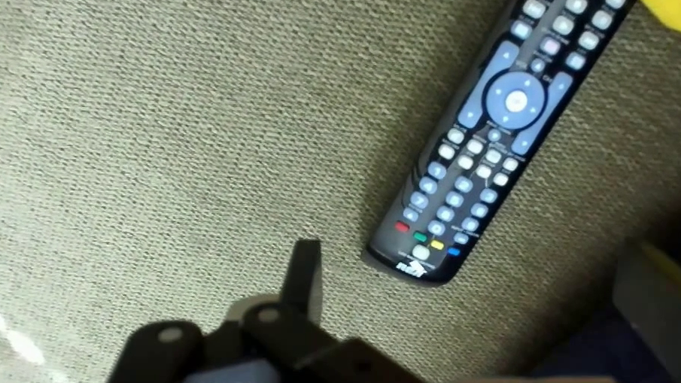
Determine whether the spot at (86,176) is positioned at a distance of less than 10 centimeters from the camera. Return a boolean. false
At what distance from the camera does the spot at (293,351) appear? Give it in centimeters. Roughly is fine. 10
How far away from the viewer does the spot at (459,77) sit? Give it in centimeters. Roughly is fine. 26
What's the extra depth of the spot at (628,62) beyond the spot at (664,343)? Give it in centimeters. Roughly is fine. 12
